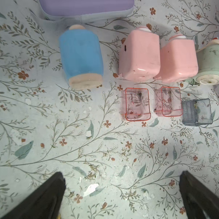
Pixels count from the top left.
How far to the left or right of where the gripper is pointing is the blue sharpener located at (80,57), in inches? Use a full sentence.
Lining my fingers up with the blue sharpener located at (80,57) takes a sideways move of 2.2 in to the left.
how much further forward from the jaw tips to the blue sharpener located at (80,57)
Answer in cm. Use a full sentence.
The blue sharpener located at (80,57) lies ahead of the gripper tips, along the gripper axis, by 10.6 cm.
